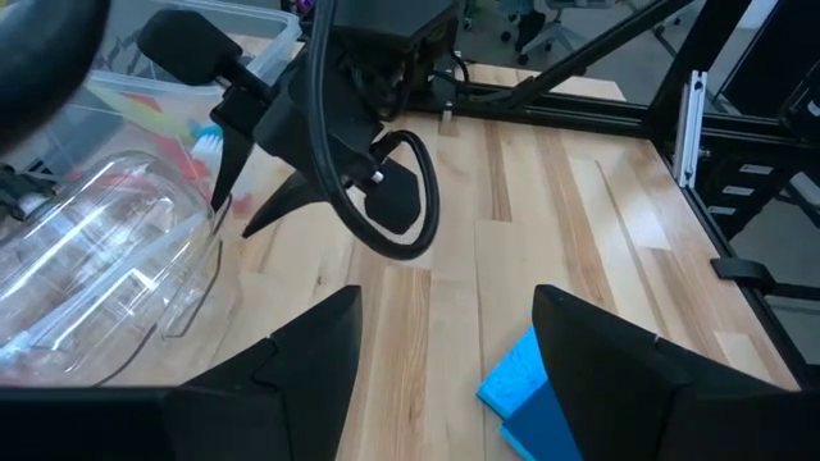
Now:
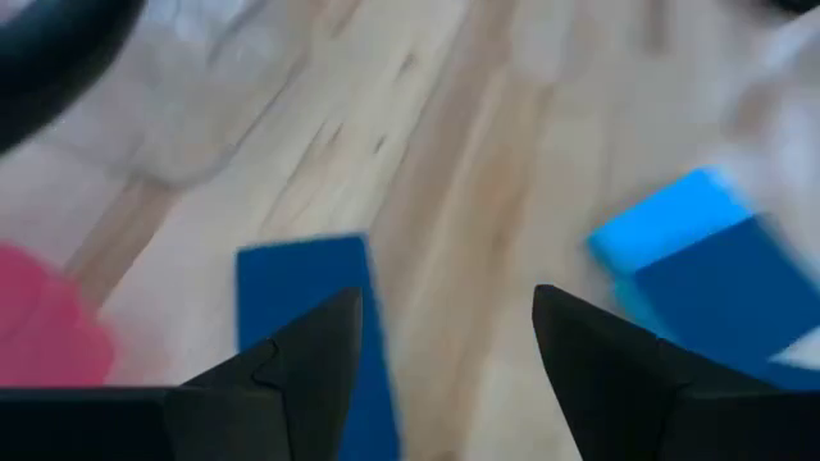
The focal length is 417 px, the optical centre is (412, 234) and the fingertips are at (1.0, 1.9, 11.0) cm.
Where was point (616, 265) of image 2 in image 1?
[499, 412]
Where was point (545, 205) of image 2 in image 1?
[441, 372]
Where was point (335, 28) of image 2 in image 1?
[259, 265]
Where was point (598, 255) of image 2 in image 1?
[486, 405]
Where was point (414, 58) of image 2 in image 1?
[324, 275]
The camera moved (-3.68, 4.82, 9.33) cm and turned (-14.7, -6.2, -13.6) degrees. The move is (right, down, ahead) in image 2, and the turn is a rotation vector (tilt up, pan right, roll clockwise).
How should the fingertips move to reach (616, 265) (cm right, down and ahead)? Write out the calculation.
Same point in image 1: (499, 412)
Lens distortion: small
Corrected for the turn = (499, 412) rotated by (14.7, 6.2, 13.6) degrees = (508, 318)
Disparity in x = 508 - 616 = -108 px
Pixels from centre = 508 - 412 = 96 px
Depth = (focal length · move right - pixels from centre · move ahead) / disparity = (417 · (-3.68) - 96 · 9.33) / (-108) = (-1534.56 - 895.68) / (-108) = -2430.24 / (-108) = 22.5 cm
Right of the camera = (x - centre x) · depth / focal length = (616 - 412) · 22.5 / 417 = 11.0 cm
Down from the camera = (y - centre y) · depth / focal length = (265 - 234) · 22.5 / 417 = 1.7 cm
Offset = (right, down, depth) - fingertips = (11.0, 1.7, 22.5) - (1.0, 1.9, 11.0) = (10.0, -0.2, 11.5) cm
Between the fingers? no
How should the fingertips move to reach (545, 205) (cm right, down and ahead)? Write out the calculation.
Same point in image 1: (441, 372)
Lens distortion: small
Corrected for the turn = (441, 372) rotated by (14.7, 6.2, 13.6) degrees = (464, 270)
Disparity in x = 464 - 545 = -81 px
Pixels from centre = 464 - 412 = 52 px
Depth = (focal length · move right - pixels from centre · move ahead) / disparity = (417 · (-3.68) - 52 · 9.33) / (-81) = (-1534.56 - 485.16) / (-81) = -2019.72 / (-81) = 24.9 cm
Right of the camera = (x - centre x) · depth / focal length = (545 - 412) · 24.9 / 417 = 7.9 cm
Down from the camera = (y - centre y) · depth / focal length = (205 - 234) · 24.9 / 417 = -1.7 cm
Offset = (right, down, depth) - fingertips = (7.9, -1.7, 24.9) - (1.0, 1.9, 11.0) = (6.9, -3.6, 13.9) cm
Between the fingers? no
